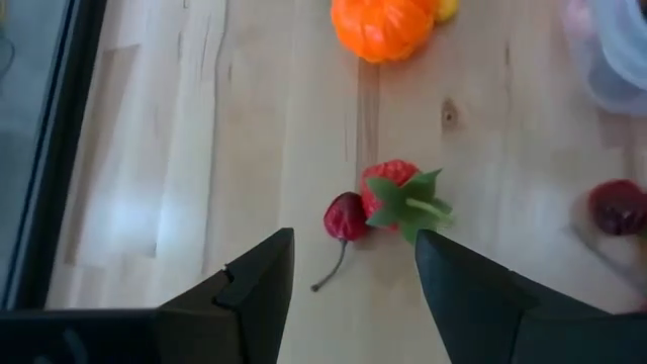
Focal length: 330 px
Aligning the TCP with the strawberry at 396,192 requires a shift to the right.
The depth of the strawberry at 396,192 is 5 inches.
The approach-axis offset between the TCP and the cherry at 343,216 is 2 inches.
